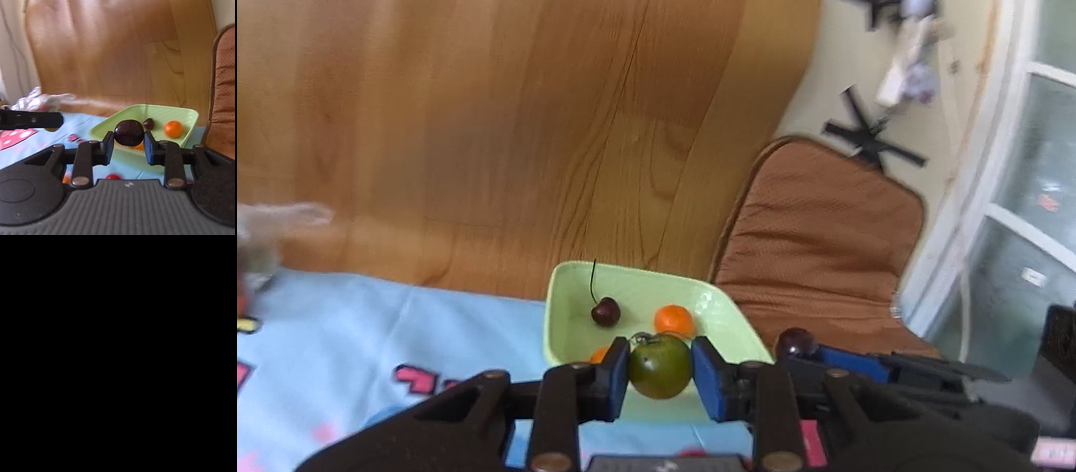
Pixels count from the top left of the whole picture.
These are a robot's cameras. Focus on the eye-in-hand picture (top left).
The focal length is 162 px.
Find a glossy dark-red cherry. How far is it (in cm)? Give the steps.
Pixel: (129, 132)
Edges: (129, 119), (129, 146)
Size in pixels = 146 − 119 = 27 px
Real size ≈ 2.4 cm
Depth = focal length × real size / size in pixels = 162 × 2.4 / 27 = 14.4 cm
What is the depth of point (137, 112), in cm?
39.9
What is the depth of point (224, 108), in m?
0.33
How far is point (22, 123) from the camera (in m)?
0.12
